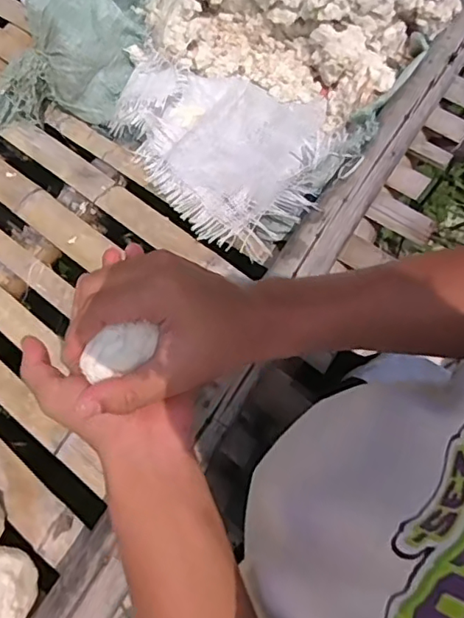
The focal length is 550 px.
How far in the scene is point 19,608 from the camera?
0.55m

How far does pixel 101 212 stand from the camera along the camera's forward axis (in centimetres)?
71.5

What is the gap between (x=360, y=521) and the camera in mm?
298

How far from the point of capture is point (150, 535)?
36.5 cm

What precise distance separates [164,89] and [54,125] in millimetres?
175

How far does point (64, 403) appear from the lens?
369 mm

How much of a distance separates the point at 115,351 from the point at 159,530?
0.11 meters

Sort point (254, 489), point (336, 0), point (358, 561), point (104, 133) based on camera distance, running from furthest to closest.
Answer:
point (104, 133) > point (336, 0) > point (254, 489) > point (358, 561)

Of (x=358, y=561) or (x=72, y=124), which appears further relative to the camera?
(x=72, y=124)

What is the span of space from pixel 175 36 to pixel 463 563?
27.31 inches

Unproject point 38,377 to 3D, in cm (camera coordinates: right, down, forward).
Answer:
(-13.4, 4.2, 39.1)

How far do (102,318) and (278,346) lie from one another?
0.12 m

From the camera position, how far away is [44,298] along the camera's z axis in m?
0.67

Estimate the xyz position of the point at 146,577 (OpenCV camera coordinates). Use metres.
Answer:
(-0.052, 0.150, 0.367)

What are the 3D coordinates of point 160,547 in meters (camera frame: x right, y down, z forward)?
(-0.044, 0.133, 0.365)

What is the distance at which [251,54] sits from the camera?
2.430 ft

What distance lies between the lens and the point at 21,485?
61.2cm

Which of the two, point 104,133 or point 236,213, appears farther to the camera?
point 104,133

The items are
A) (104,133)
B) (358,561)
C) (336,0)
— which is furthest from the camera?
(104,133)

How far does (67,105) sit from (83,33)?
0.342 ft

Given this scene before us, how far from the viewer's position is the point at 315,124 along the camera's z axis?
722 mm

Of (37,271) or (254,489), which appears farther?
(37,271)

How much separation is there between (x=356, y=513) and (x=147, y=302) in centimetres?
15.6
